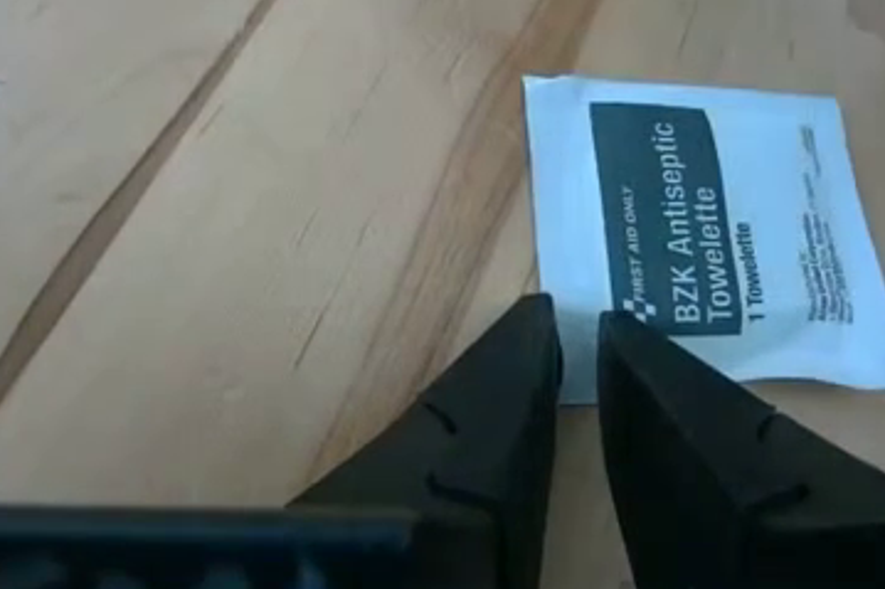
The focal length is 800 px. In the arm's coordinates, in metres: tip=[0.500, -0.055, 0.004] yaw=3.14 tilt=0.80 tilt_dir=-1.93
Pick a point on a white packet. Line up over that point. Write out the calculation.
White packet: pixel (703, 232)
Spot straight below the gripper: (561, 343)
Error right in the picture: about 0.024 m
Error up in the picture: about 0.018 m
Picture right, in the arm's axes = (cos(yaw), sin(yaw)) = (cos(3.14), sin(3.14)) = (-1.000, 0.002)
Picture up, in the arm's axes = (-sin(yaw), cos(yaw)) = (-0.002, -1.000)
Move = error right * picture right + error up * picture up = 0.024 * (-1.000, 0.002) + 0.018 * (-0.002, -1.000) = (-0.024, -0.018) m
Goal = tip + move = (0.500, -0.055) + (-0.024, -0.018) = (0.476, -0.073) m
Distance to move = sqrt((-0.024)^2 + (-0.018)^2) = 0.030 m
Already lined up (within 0.02 m)? 0.030 >= 0.02, so no
